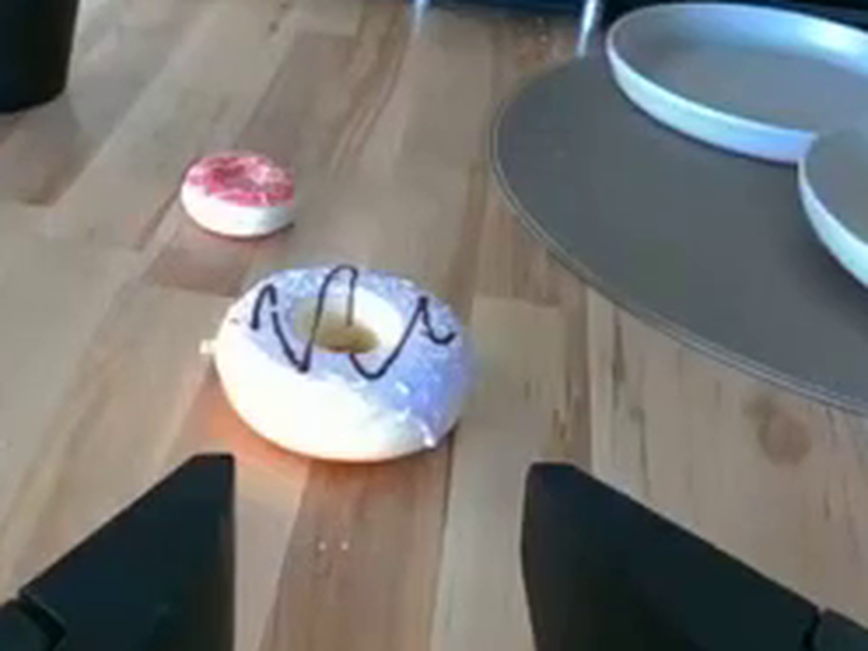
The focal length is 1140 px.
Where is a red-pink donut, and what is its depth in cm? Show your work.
Position in the image: (236, 194)
Edges: (183, 194), (292, 194)
Span in pixels = 292 − 183 = 109 px
Physical span ≈ 4.7 cm
Distance = focal length × physical span ÷ span in pixels = 1140 × 4.7 ÷ 109 = 49.2 cm
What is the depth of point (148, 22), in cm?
69.4
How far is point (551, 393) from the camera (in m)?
0.411
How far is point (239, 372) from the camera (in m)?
0.372
